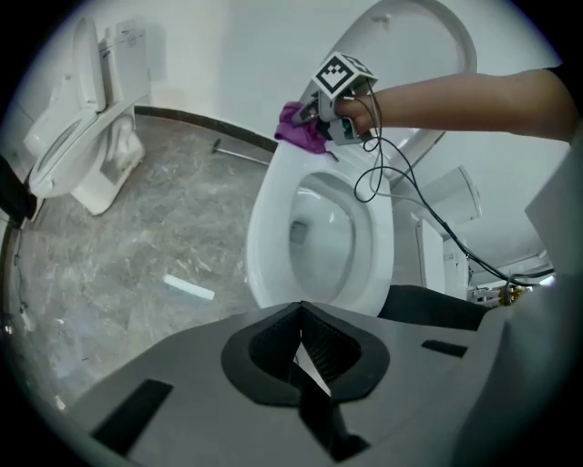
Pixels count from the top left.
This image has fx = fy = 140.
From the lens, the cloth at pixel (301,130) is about 27.6cm away.
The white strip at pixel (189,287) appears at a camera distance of 49.4cm.
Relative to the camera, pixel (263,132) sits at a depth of 75.5cm.
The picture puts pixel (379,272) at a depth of 30.1cm.
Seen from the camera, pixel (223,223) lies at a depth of 63.4cm.
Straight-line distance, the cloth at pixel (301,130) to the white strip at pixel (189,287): 71.0cm.
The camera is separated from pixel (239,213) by 67.6cm.
